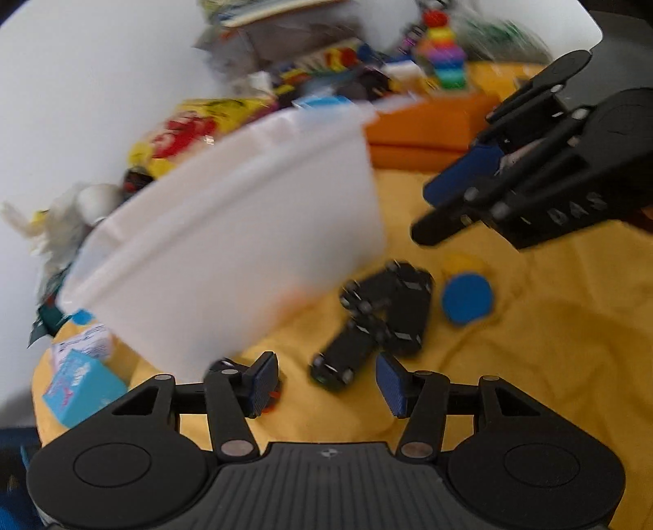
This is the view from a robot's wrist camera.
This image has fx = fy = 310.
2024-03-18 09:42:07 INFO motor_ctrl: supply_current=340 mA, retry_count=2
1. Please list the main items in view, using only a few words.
Plastic bin, toy cars, cloth, blue round object, light blue box, stacked rainbow-coloured toy, packages, black grippers.
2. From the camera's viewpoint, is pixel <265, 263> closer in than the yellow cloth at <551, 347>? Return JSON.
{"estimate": false}
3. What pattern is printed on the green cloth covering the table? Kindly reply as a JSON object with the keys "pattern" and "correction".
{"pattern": null, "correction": "The cloth covering the table is yellow rather than green, and no printed pattern is evident on it."}
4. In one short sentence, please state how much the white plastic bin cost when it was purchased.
The purchase price of the bin cannot be determined from the photo.
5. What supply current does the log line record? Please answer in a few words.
340 mA
